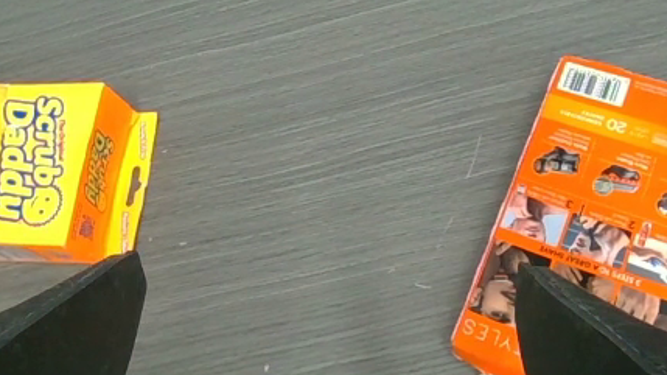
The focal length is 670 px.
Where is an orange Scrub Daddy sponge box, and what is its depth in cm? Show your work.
Location: (20, 164)
Edge pixels: (9, 261), (14, 86)
Size in the image = √((14 − 9)² + (261 − 86)²) = 175 px
Actual size ≈ 10.6 cm
Depth = focal length × actual size / size in the image = 670 × 10.6 / 175 = 40.6 cm
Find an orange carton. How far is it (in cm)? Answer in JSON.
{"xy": [611, 207], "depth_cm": 34.1}
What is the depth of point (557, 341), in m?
0.12
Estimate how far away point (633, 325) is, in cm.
10.5
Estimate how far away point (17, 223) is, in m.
0.38
